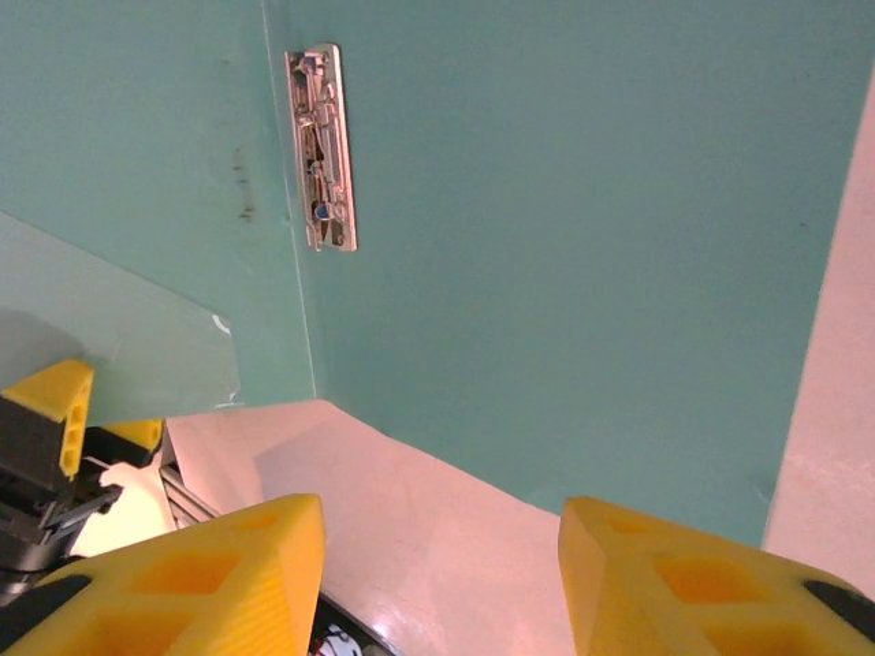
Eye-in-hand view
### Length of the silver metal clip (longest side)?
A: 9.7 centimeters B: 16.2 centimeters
A

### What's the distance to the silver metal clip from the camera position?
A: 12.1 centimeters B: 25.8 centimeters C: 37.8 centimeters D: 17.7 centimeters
B

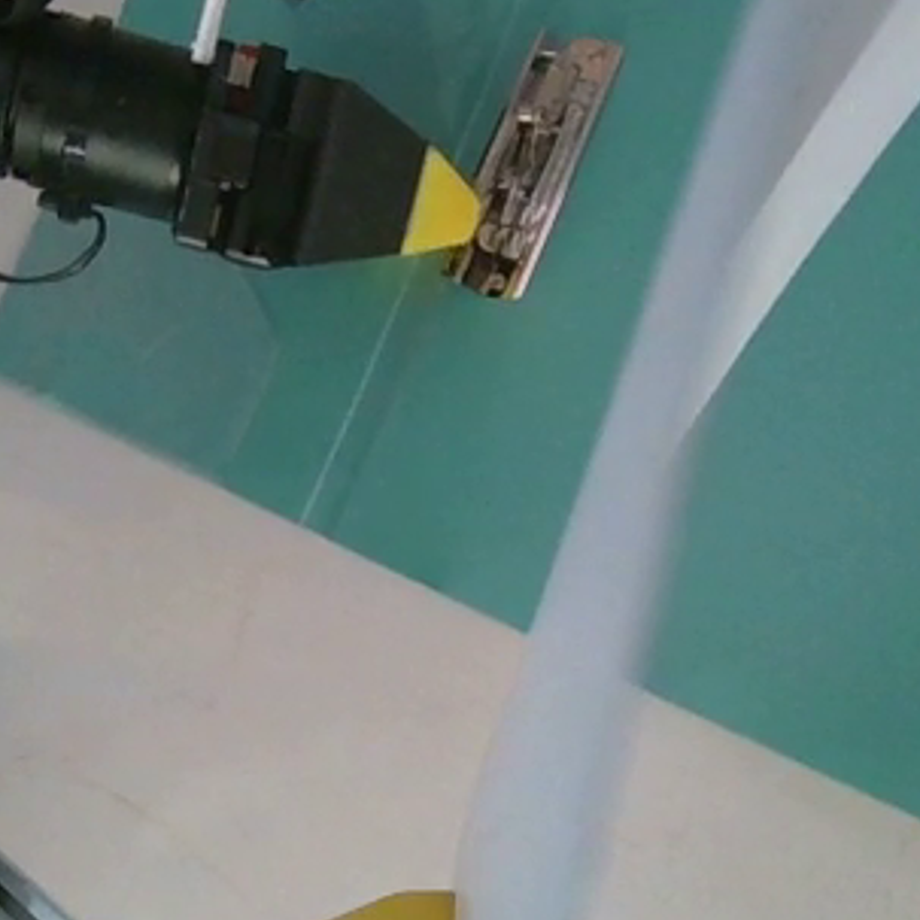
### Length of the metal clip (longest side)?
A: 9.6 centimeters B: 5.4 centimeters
A

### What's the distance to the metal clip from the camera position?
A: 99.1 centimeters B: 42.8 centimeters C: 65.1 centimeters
B

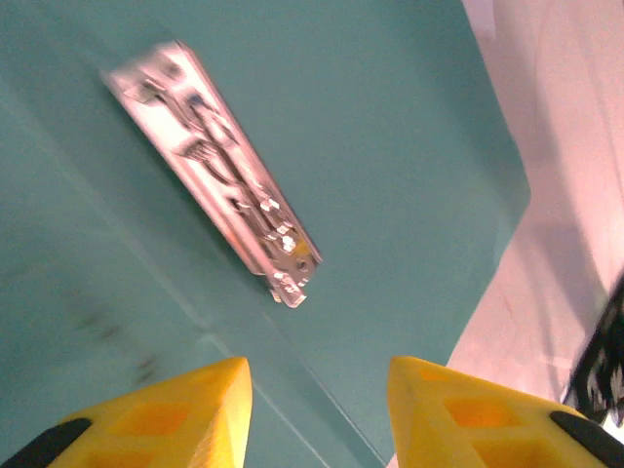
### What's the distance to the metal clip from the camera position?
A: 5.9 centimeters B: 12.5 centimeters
B

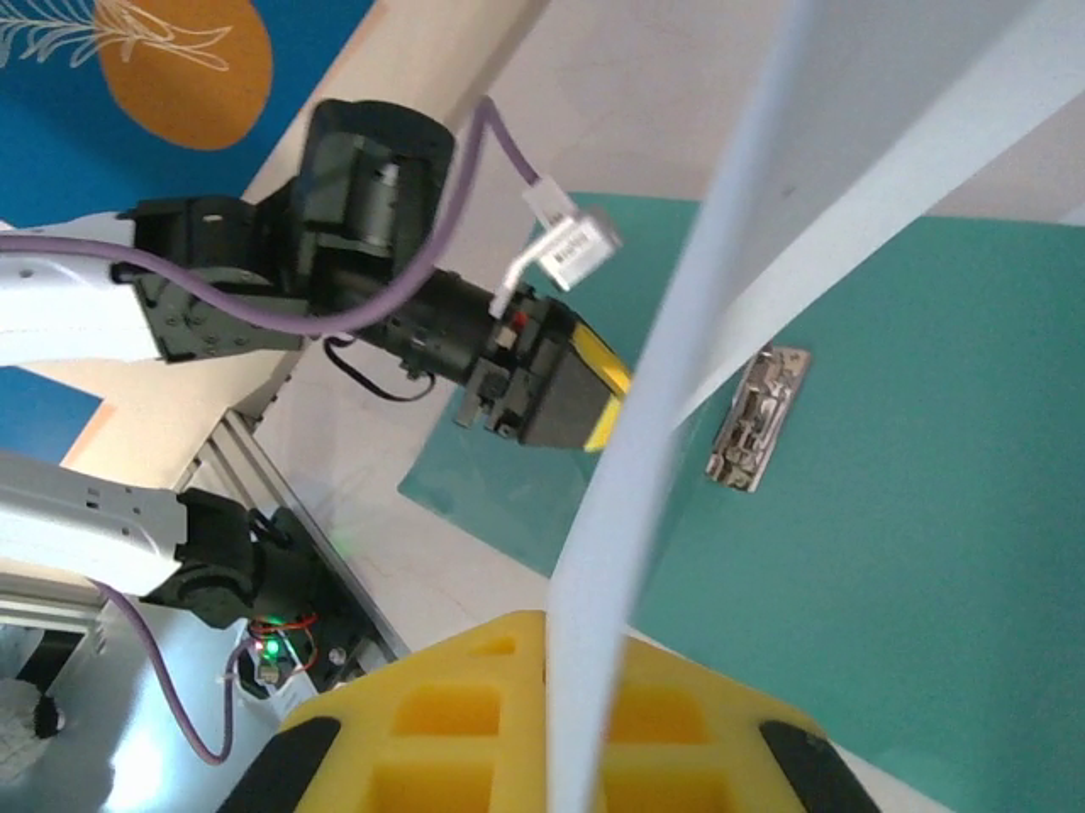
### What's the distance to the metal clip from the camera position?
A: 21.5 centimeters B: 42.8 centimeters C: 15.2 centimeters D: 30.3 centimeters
B

